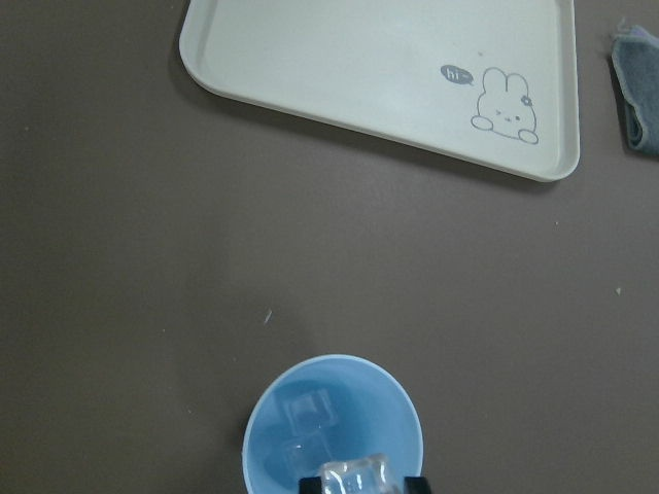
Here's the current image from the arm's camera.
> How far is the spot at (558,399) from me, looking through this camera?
approx. 324 millimetres
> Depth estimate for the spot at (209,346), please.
approx. 275 millimetres
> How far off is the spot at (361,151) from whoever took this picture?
approx. 338 millimetres
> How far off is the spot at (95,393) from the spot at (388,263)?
approx. 188 millimetres
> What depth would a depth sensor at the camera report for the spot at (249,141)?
approx. 317 millimetres
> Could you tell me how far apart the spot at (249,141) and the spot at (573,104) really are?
approx. 273 millimetres
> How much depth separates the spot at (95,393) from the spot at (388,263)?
approx. 66 millimetres
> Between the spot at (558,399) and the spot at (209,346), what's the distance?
approx. 234 millimetres
